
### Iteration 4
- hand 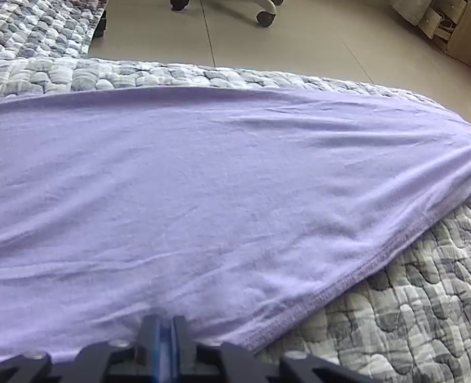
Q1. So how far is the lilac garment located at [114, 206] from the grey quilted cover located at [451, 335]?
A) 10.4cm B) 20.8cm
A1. B)


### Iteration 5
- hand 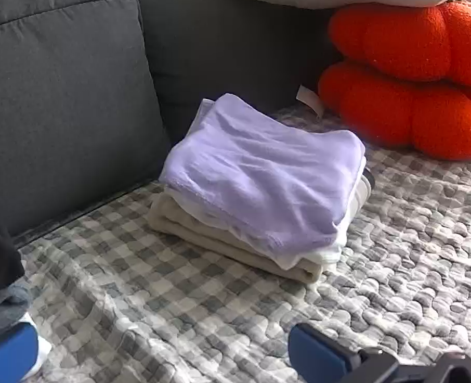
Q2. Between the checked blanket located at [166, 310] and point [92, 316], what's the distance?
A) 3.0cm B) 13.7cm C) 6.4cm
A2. C)

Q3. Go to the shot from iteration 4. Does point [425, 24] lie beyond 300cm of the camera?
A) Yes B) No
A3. B)

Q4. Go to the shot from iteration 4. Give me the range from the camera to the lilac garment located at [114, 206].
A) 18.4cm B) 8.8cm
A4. A)

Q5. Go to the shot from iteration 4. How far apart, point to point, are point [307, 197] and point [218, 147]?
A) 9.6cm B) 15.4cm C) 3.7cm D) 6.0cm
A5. D)

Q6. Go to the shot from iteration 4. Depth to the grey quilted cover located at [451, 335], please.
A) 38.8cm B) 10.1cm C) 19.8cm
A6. C)

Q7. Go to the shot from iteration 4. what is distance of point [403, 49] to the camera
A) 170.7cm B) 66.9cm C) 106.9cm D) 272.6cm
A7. A)

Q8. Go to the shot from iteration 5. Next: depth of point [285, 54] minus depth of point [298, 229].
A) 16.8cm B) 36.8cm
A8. B)

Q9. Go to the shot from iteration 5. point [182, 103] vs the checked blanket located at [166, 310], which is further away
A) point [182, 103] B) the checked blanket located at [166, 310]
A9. A)

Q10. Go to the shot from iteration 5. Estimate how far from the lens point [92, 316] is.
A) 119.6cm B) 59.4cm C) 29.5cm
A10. C)

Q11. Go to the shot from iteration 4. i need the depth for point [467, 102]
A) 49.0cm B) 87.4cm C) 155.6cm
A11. C)

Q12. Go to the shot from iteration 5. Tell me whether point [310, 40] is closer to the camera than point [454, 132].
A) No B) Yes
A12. A)

